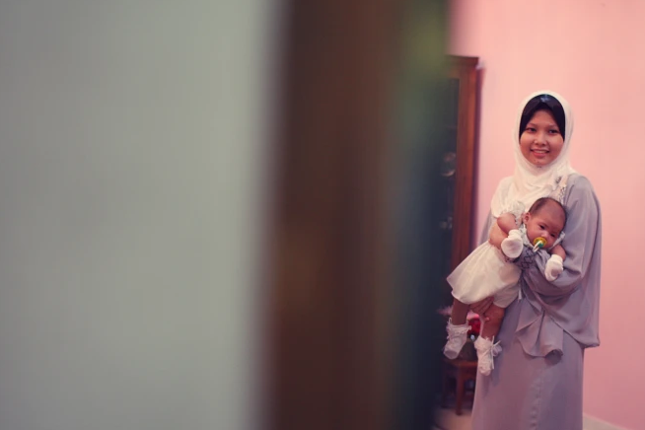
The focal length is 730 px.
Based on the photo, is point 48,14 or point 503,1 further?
point 503,1

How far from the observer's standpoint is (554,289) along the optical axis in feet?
7.05

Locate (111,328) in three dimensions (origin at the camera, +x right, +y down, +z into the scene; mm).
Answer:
(-68, 37, 240)

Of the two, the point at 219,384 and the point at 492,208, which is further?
the point at 492,208

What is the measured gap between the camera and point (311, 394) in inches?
9.9

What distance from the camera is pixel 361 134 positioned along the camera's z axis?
25 centimetres

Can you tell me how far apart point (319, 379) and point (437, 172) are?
85 mm

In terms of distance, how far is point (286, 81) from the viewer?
24 cm

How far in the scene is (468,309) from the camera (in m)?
2.39

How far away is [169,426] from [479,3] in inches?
179

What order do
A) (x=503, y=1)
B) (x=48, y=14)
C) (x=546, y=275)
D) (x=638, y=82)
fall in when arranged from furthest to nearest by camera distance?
(x=503, y=1) > (x=638, y=82) > (x=546, y=275) > (x=48, y=14)

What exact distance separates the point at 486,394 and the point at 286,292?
2206mm

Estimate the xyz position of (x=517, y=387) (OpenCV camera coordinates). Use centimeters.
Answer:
(59, 52, 221)

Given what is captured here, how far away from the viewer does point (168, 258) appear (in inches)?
9.7

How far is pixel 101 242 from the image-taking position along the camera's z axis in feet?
0.78

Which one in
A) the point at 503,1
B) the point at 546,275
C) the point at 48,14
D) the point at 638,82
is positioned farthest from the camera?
the point at 503,1

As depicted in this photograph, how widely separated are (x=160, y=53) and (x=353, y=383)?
130mm

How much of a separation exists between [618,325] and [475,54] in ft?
6.22

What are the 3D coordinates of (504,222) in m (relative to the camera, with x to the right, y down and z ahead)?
(0.55, 0.02, 2.23)

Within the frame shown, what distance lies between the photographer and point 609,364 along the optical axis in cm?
361

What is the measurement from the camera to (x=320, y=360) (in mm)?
252

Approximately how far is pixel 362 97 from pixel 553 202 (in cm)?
203
